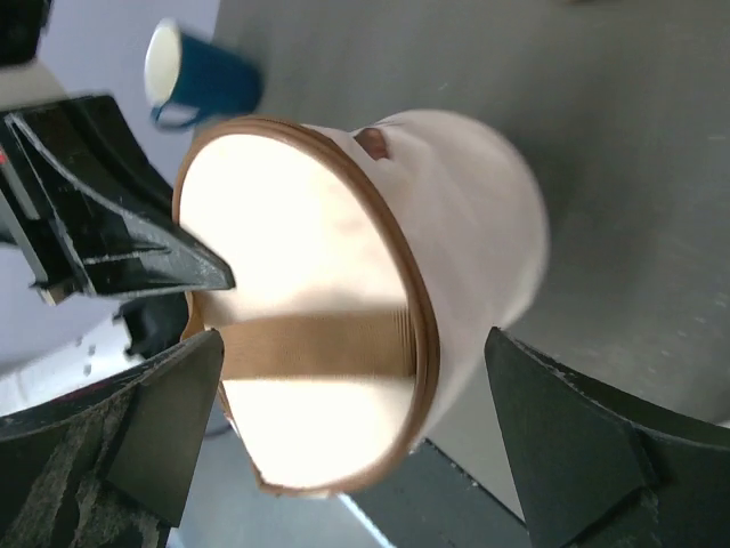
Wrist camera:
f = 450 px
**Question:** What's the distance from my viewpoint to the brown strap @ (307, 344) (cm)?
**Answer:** 17.6

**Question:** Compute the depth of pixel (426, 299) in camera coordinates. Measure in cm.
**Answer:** 14.8

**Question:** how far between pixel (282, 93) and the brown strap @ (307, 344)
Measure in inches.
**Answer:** 16.9

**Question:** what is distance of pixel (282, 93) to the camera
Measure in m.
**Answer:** 0.523

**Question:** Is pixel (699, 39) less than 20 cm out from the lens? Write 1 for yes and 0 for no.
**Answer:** 0

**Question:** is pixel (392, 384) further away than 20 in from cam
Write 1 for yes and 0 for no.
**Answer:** 0

